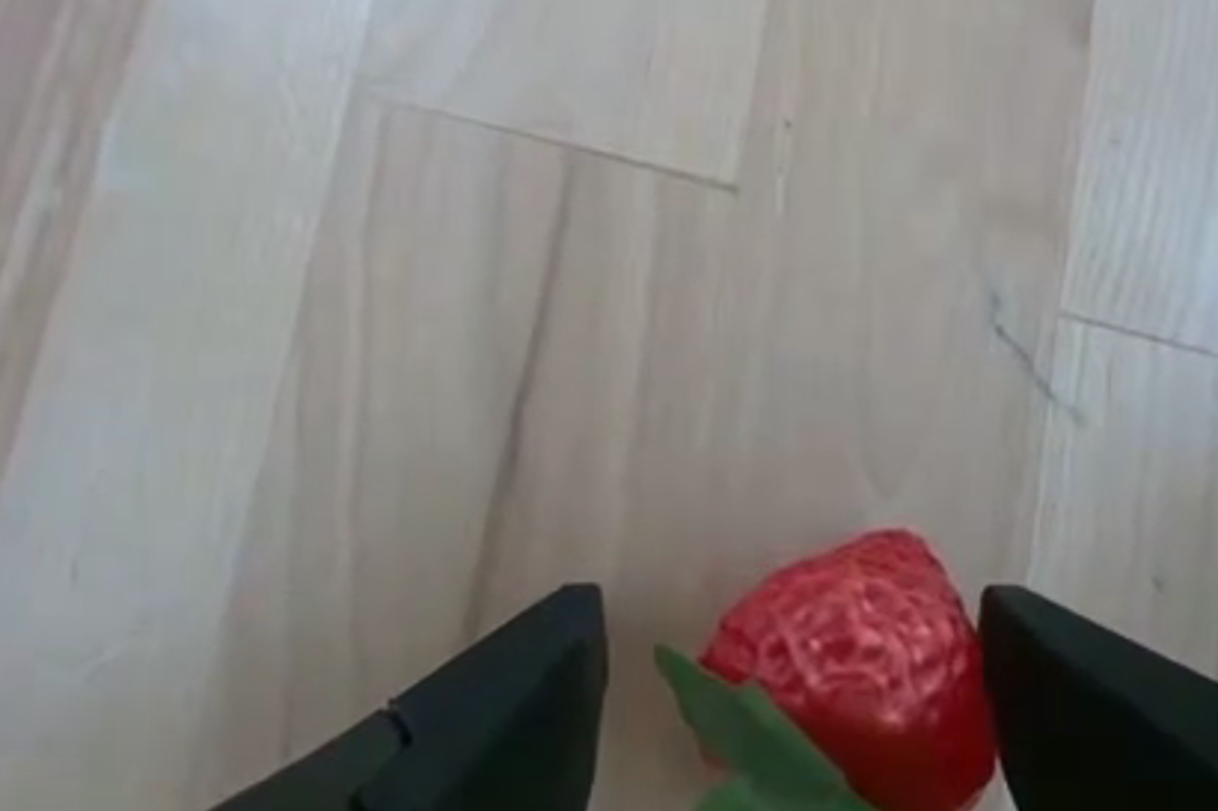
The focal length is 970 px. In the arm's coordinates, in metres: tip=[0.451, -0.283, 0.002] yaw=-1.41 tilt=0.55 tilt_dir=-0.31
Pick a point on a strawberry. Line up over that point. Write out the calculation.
Strawberry: at (862, 678)
Where the gripper would land: (795, 637)
Offset right in the image ≈ 0.001 m
Offset up in the image ≈ -0.004 m
Image right, in the arm's axes = (cos(yaw), sin(yaw)) = (cos(-1.41), sin(-1.41)) = (0.160, -0.987)
Image up, in the arm's axes = (-sin(yaw), cos(yaw)) = (0.987, 0.160)
Move = offset right × image right + offset up × image up = 0.001 × (0.160, -0.987) + (-0.004) × (0.987, 0.160) = (-0.004, -0.002) m
Target = tip + move = (0.451, -0.283) + (-0.004, -0.002) = (0.447, -0.285) m
Distance to move = √((-0.004)² + (-0.002)²) = 0.004 m
Lined up before the move (within 0.02 m)? 0.004 < 0.02, so yes
